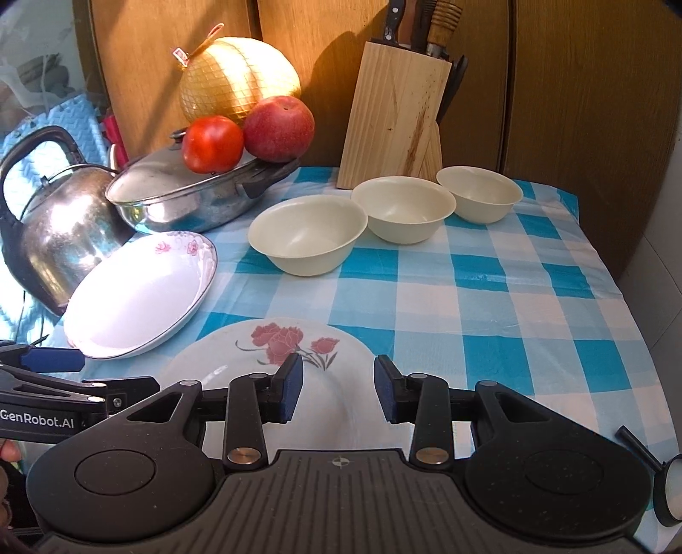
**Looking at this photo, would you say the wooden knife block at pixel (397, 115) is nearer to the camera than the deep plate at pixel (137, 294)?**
No

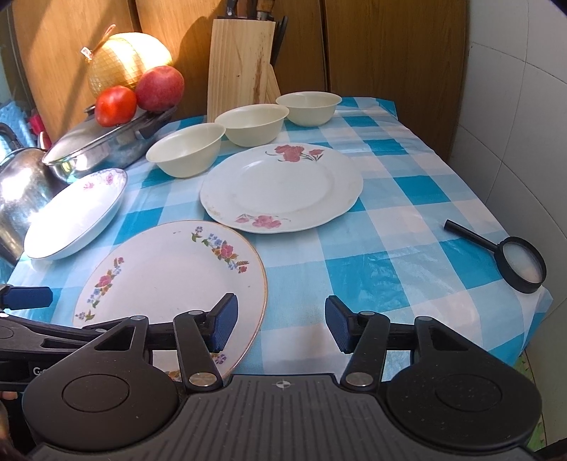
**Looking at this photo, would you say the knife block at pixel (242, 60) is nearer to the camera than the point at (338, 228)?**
No

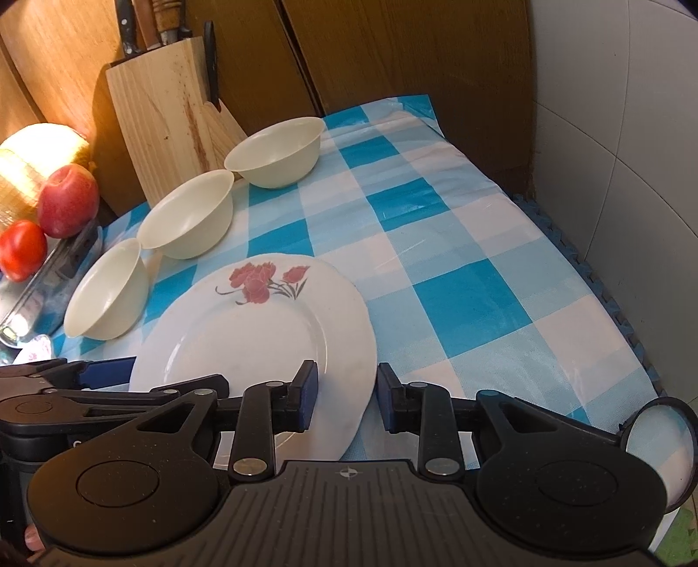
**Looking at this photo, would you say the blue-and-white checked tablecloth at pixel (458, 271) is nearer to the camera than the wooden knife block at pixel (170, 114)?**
Yes

